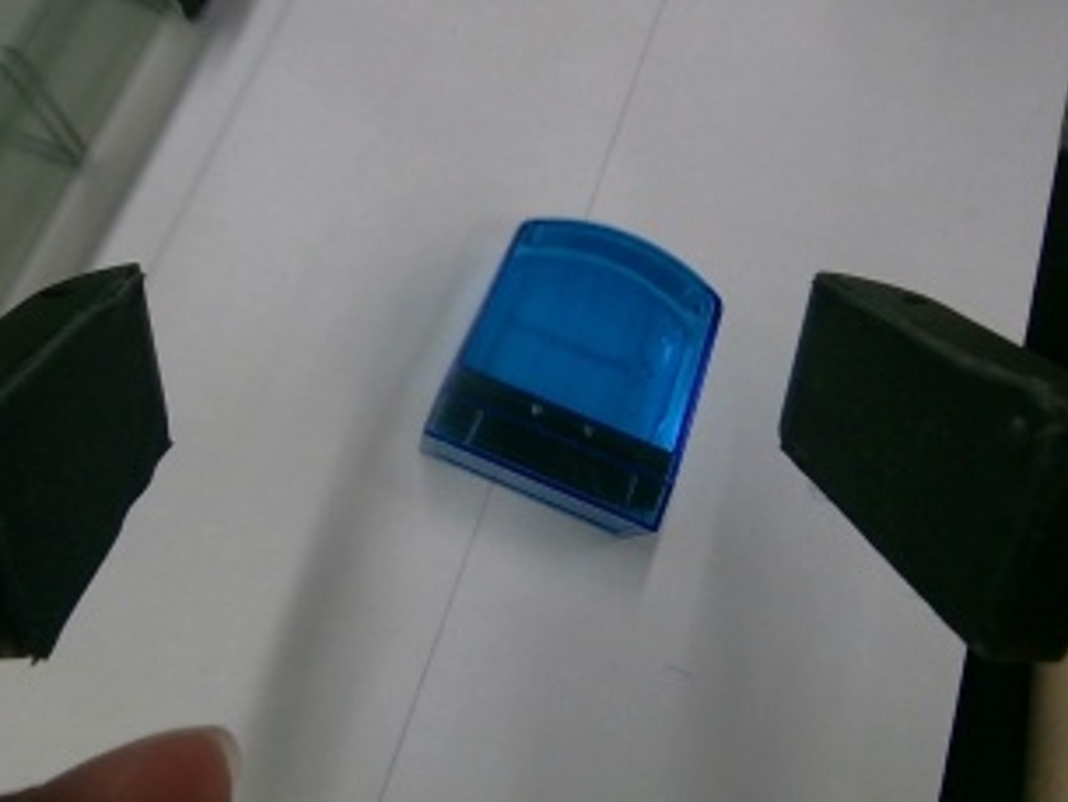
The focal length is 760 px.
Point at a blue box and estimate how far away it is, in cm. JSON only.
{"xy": [583, 379], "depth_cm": 15.8}
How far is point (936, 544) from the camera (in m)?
0.075
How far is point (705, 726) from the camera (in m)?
0.159
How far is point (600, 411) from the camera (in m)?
0.155
